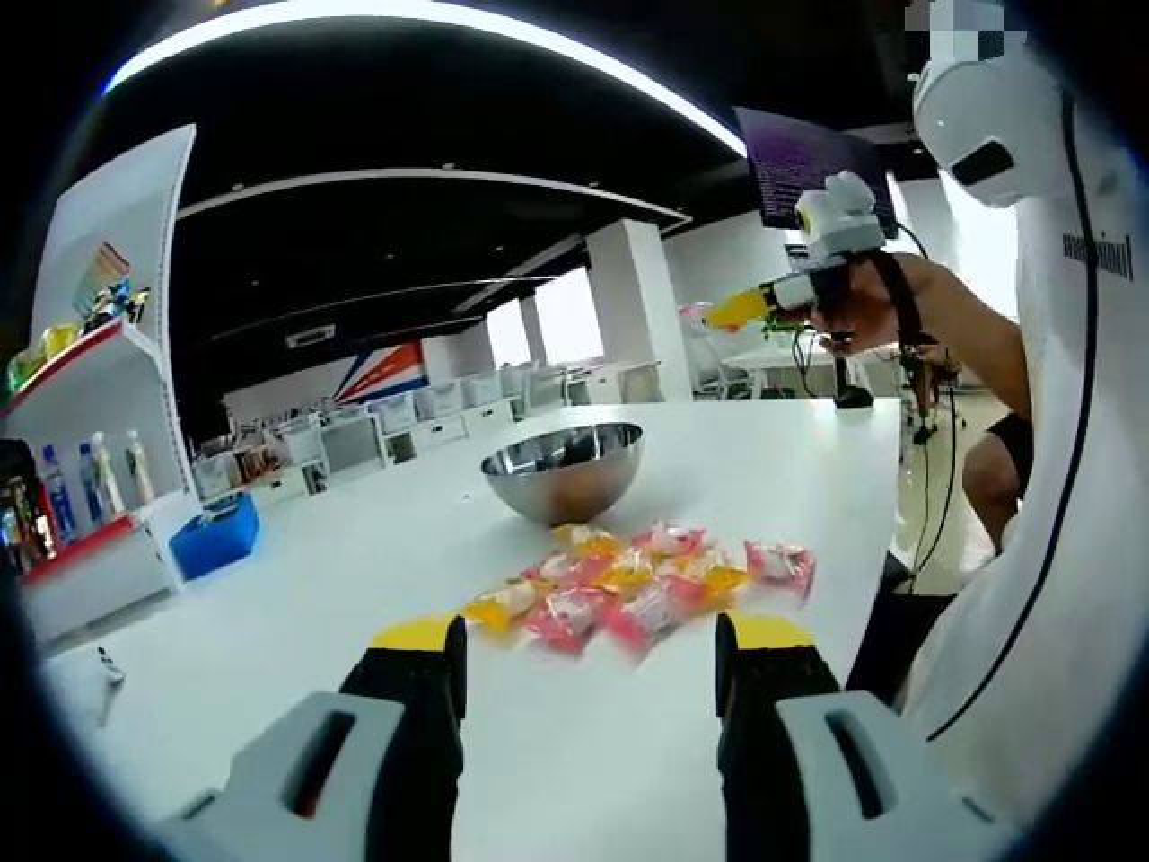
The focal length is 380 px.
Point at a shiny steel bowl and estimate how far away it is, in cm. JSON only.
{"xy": [561, 476], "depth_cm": 36.3}
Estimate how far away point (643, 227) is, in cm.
423.5
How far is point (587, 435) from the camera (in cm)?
52.9
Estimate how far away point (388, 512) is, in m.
0.626
